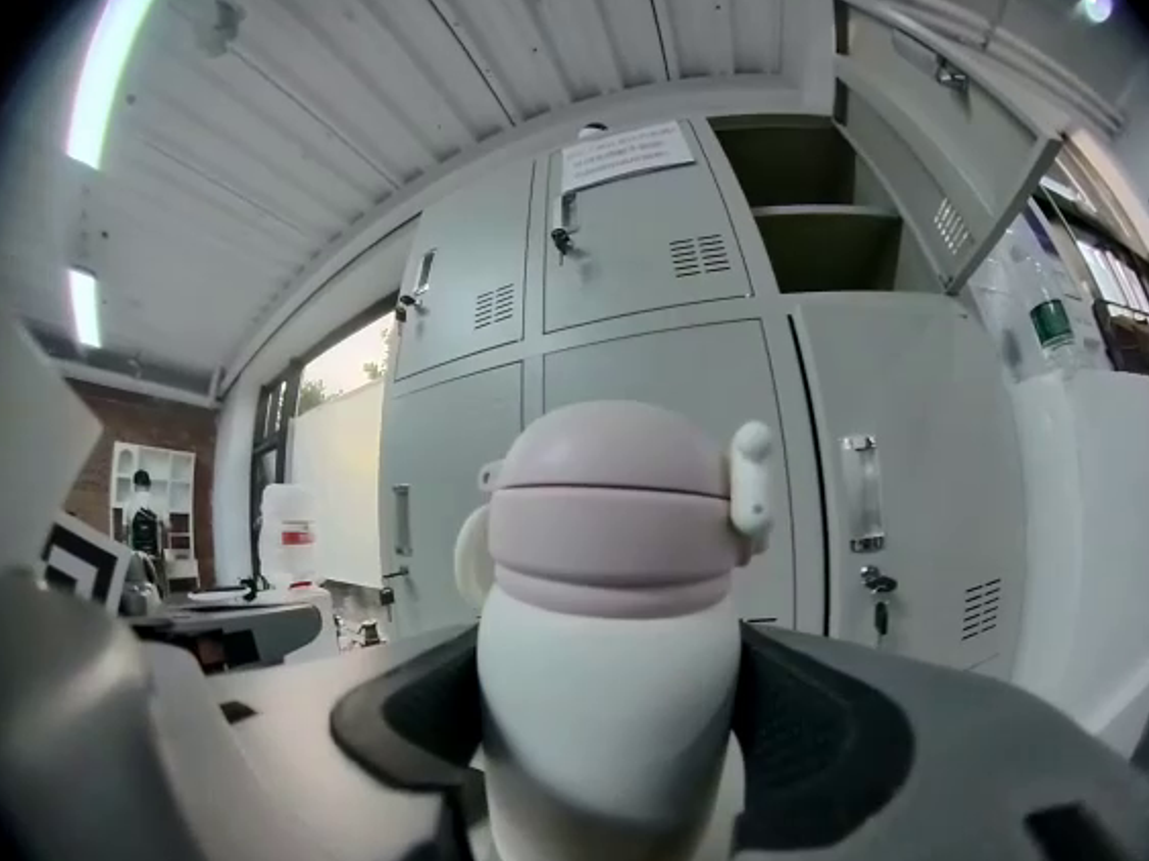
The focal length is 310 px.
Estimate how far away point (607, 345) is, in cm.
34.4
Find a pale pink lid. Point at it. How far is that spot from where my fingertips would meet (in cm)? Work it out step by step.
Where the fingertips would meet: pixel (588, 621), depth ≈ 10.7 cm
Pale pink lid: pixel (609, 529), depth ≈ 5.3 cm
Ahead = object depth - fingertip depth = 5.3 - 10.7 = -5.4 cm
Right of the fingertips ≈ 0.7 cm
Down from the fingertips ≈ -4.4 cm
Distance = sqrt(ahead^2 + right^2 + down^2) = sqrt((-5.4)^2 + 0.7^2 + (-4.4)^2) = 7.0 cm
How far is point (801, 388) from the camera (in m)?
0.28
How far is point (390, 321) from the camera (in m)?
1.58
